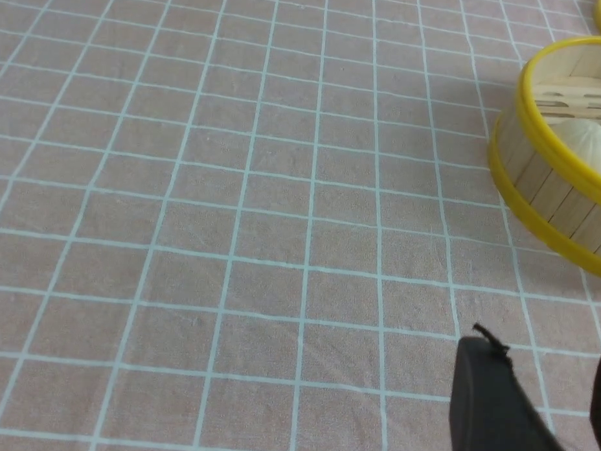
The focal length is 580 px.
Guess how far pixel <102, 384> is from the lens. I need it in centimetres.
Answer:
Estimated at 31 centimetres.
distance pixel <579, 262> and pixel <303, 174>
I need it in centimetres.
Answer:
Roughly 20 centimetres.
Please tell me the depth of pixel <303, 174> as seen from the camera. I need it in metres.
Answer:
Maybe 0.43 metres.
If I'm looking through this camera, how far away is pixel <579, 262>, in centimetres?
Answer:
Approximately 41 centimetres.
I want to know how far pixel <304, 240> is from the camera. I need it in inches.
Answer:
It's 15 inches away.
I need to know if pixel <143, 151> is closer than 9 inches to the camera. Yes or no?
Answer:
no
